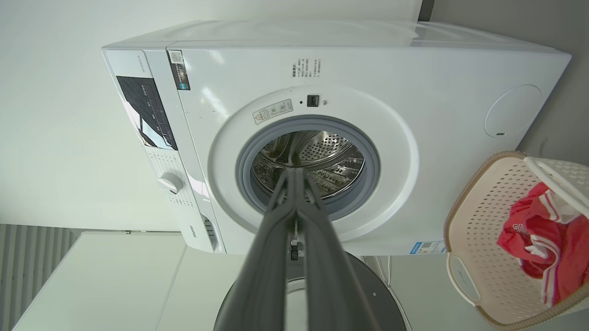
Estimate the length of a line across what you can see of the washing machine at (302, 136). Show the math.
Real size ≈ 81.6 cm
Edges: (137, 134), (520, 140)
Size in pixels = √((520 - 137)² + (140 - 134)²) = 383 px
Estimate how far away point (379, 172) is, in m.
0.543
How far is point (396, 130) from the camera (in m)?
0.471
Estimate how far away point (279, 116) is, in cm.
45.7
